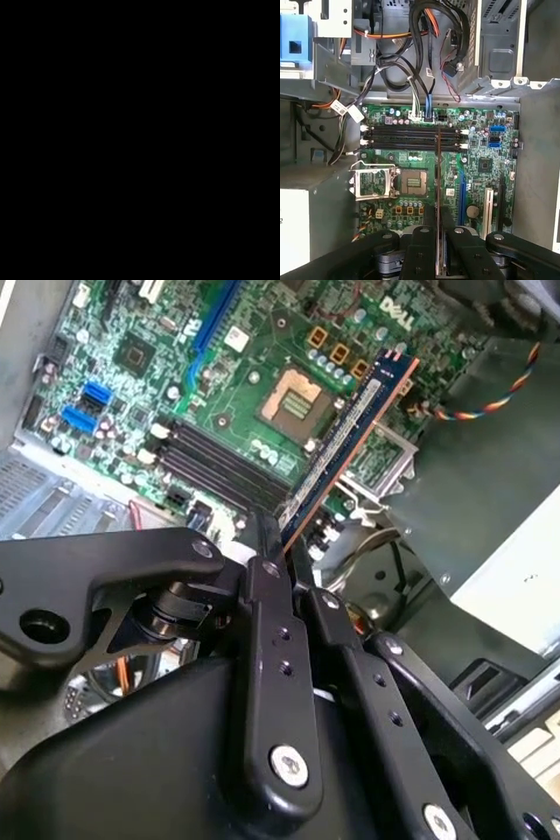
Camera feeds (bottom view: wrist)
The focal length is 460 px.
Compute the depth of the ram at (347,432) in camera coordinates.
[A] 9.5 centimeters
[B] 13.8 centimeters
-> [B]
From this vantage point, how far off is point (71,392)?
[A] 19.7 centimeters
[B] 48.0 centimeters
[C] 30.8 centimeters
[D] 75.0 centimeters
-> [C]
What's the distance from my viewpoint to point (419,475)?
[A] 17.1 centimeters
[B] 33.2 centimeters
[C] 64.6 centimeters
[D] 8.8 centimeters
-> [B]
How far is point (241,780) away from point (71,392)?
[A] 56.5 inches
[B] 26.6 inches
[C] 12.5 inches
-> [C]
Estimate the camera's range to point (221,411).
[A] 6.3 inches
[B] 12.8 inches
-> [B]
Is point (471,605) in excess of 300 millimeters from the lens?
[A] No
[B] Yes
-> [A]
